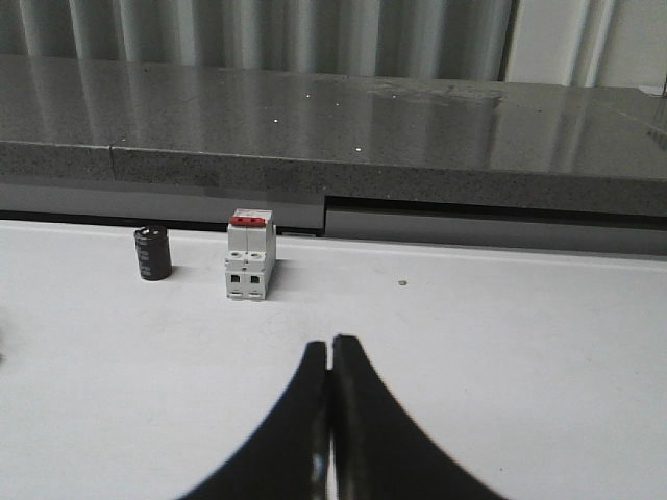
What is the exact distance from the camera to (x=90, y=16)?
104.3 cm

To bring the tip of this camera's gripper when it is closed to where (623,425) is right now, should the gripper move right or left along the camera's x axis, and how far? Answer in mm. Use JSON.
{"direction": "right", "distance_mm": 198}

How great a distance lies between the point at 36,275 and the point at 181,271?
5.34 inches

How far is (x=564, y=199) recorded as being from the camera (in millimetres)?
539

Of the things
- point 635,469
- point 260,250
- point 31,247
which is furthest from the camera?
point 31,247

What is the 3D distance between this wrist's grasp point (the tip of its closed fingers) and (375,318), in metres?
0.34

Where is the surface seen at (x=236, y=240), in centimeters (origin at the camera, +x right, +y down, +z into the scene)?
(-8.5, 0.2, 46.3)

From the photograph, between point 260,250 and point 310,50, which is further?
point 310,50

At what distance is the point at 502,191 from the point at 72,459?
1.461ft

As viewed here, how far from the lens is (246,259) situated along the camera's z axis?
1.496ft

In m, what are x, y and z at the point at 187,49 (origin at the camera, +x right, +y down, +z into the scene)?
(-0.292, -0.384, 1.054)

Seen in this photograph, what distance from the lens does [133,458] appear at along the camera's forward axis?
31.4cm

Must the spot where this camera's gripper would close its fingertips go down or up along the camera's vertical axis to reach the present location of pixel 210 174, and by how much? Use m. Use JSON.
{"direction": "up", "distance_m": 0.100}

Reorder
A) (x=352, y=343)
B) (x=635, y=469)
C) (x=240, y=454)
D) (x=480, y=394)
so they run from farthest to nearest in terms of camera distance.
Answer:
(x=480, y=394) → (x=635, y=469) → (x=352, y=343) → (x=240, y=454)

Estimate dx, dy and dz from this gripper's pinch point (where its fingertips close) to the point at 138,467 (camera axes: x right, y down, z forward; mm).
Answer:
(-118, 105, 193)

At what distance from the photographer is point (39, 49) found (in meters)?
1.07

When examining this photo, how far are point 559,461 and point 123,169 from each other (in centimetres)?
48.4

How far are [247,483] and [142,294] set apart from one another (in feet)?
1.46

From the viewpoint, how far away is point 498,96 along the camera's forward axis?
923 mm

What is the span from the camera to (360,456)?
0.231ft

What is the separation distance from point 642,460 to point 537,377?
86 millimetres

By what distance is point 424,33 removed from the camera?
1.01m

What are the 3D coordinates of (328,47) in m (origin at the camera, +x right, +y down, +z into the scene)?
(-0.003, -0.388, 1.051)

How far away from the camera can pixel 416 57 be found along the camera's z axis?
1.04m

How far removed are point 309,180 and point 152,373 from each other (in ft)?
0.84

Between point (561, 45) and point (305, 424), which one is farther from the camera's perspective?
point (561, 45)
